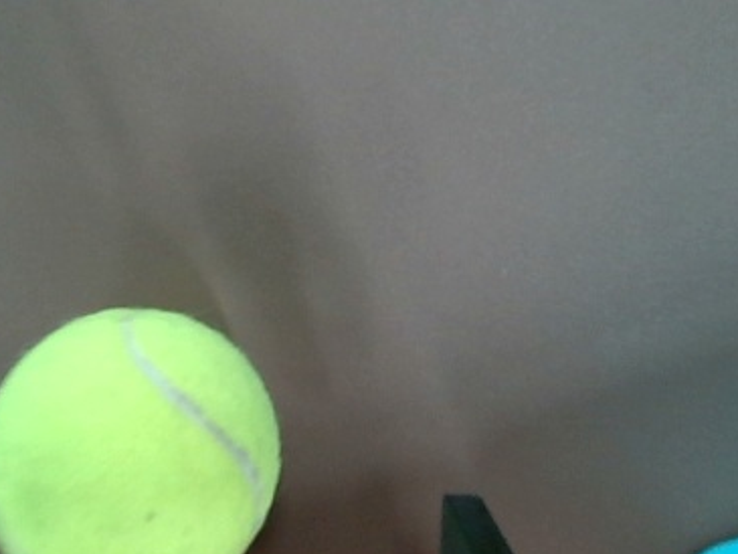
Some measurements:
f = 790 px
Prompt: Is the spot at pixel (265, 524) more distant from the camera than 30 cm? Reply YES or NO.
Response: NO

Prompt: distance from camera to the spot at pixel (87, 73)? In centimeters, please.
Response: Approximately 18.5 cm

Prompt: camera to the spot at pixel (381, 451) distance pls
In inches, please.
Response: Approximately 8.2 in

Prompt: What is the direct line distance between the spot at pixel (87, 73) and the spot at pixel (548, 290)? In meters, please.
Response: Approximately 0.126 m

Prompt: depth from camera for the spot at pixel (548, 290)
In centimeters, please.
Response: Approximately 20.1 cm

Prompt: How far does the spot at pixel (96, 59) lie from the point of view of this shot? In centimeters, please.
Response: Approximately 18.4 cm

